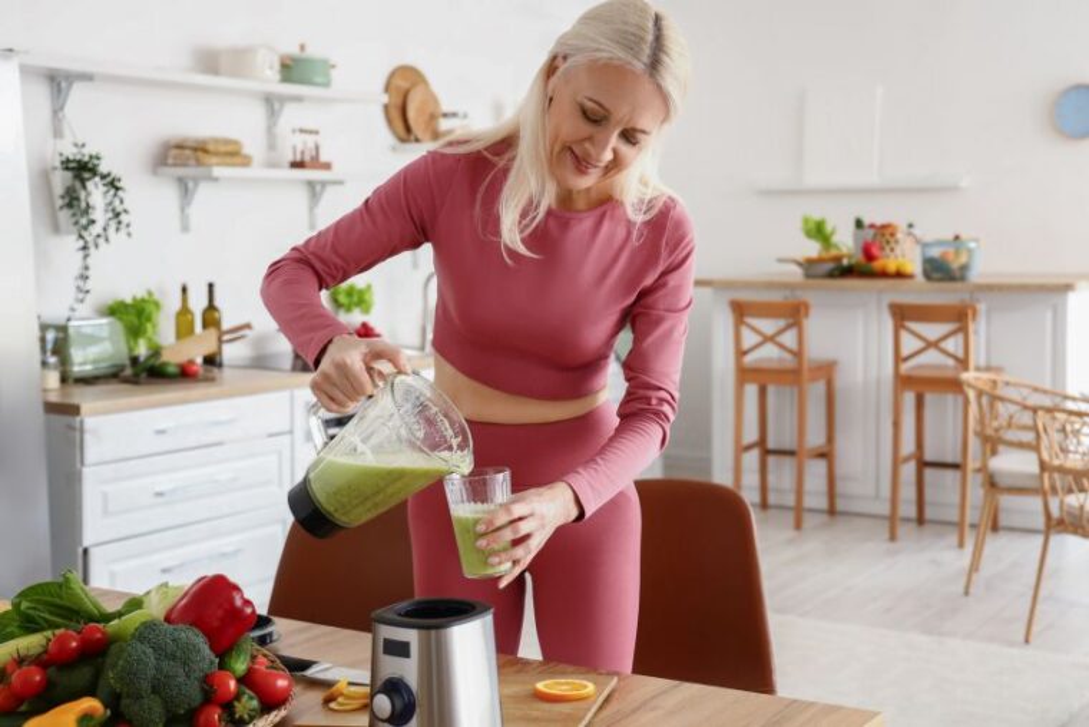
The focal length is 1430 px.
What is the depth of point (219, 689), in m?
1.253
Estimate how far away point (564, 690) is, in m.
1.462
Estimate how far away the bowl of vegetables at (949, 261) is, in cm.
556.2
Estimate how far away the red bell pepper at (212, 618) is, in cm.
131.4
